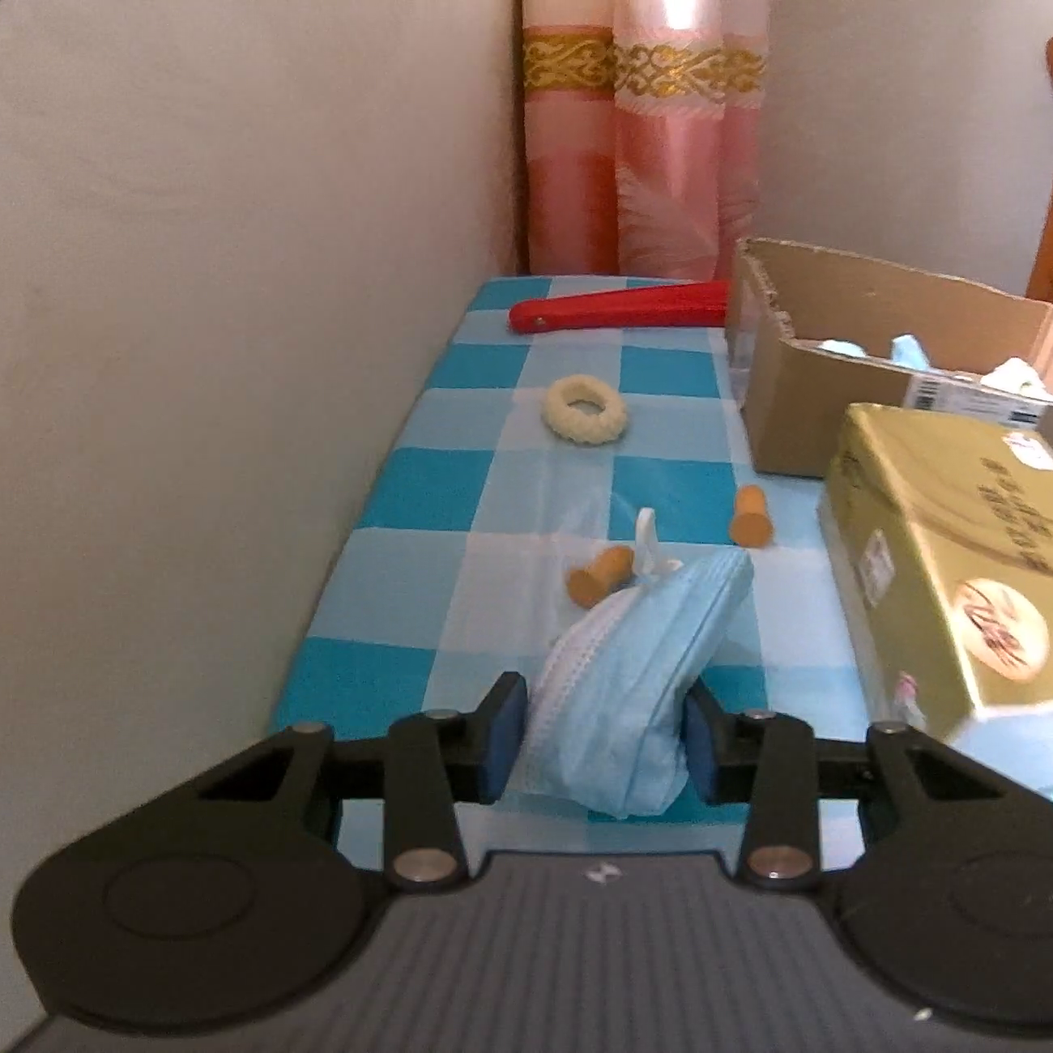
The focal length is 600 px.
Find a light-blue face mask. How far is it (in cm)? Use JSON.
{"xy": [602, 743], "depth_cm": 12.9}
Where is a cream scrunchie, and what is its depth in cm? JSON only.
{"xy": [575, 425], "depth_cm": 27.8}
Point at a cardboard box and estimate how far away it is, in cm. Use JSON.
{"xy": [1003, 623], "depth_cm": 13.1}
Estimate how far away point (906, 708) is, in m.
0.151
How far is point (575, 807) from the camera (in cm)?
16.2
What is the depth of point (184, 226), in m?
0.112
